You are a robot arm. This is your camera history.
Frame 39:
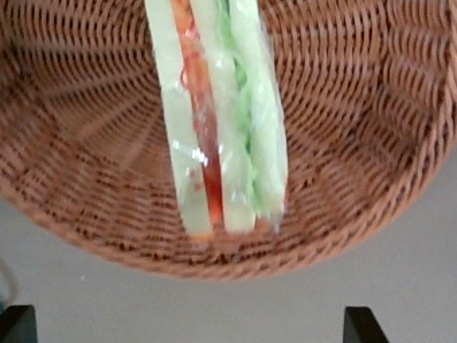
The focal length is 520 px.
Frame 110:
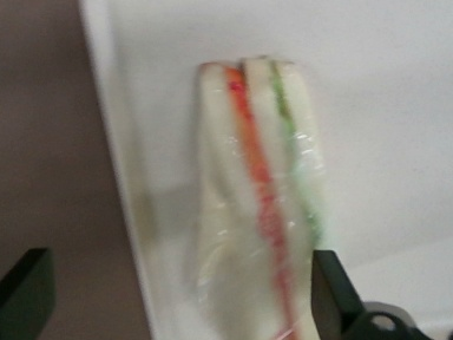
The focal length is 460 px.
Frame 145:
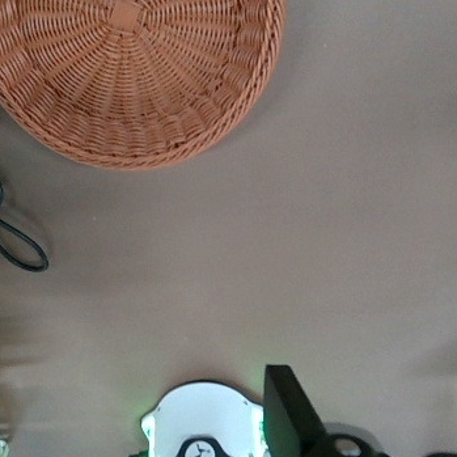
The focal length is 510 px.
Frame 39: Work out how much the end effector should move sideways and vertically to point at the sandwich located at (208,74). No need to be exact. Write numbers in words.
zero centimetres right and seven centimetres up
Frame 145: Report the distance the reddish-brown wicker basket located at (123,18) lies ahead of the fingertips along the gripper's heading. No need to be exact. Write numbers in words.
thirty-eight centimetres
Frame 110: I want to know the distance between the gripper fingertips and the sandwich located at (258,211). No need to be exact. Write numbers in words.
ten centimetres
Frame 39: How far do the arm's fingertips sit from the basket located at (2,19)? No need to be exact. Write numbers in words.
twenty-three centimetres
